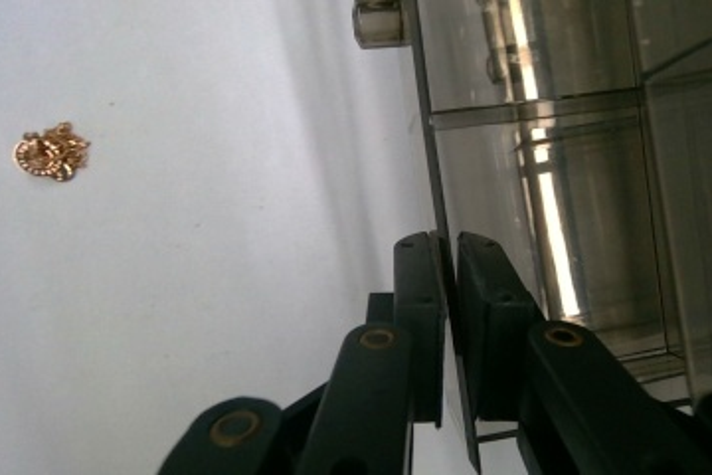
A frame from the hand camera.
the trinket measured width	2 cm
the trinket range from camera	15 cm
